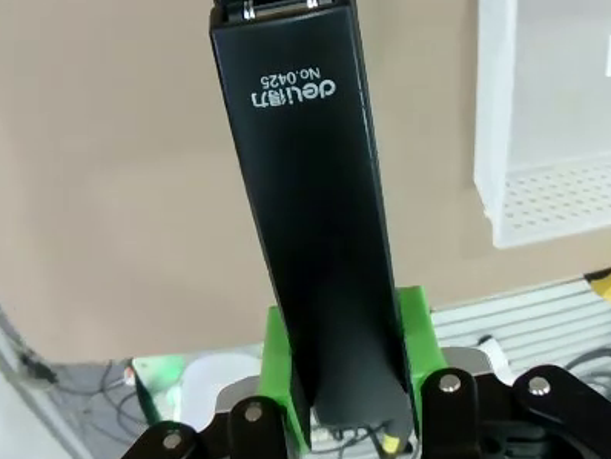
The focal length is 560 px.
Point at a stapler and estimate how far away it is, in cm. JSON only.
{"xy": [300, 195], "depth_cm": 11.1}
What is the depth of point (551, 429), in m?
0.091
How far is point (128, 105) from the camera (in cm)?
36.7
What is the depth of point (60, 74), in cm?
34.7
